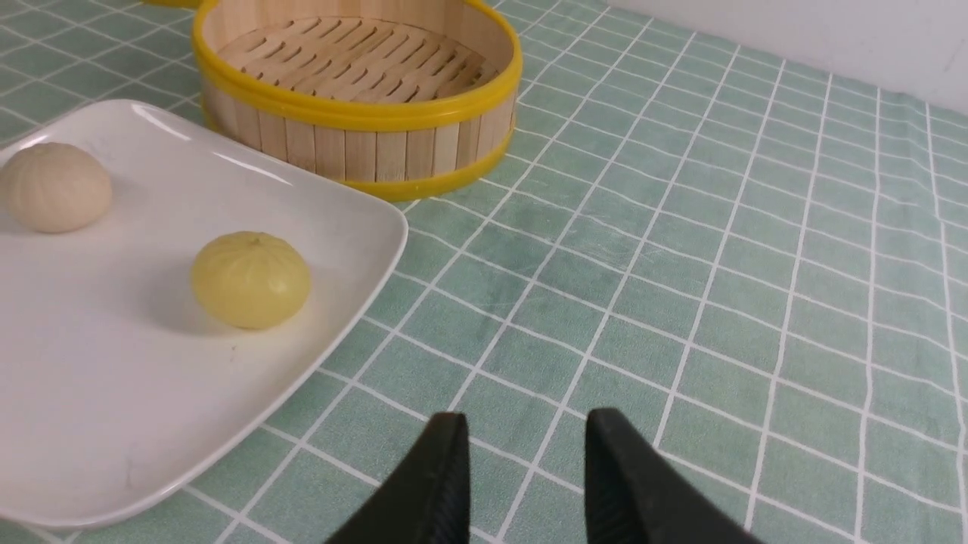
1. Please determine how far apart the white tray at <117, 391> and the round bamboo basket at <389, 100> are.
Approximately 0.269 m.
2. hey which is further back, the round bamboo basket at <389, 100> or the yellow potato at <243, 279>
The round bamboo basket.
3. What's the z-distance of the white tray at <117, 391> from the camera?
Approximately 0.311 m.
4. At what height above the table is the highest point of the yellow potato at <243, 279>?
Approximately 0.048 m.
